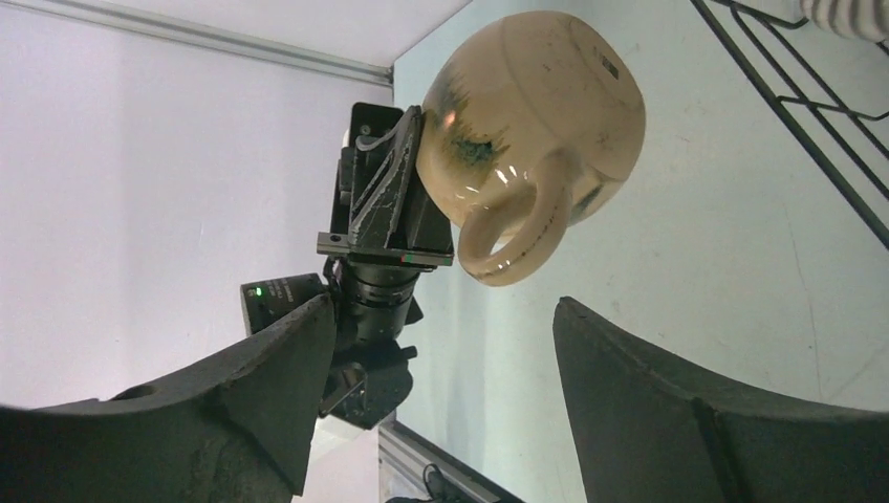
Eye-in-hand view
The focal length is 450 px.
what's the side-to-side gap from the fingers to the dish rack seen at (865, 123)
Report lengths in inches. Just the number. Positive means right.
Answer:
+11.2
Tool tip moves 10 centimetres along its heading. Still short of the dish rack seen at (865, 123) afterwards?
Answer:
yes
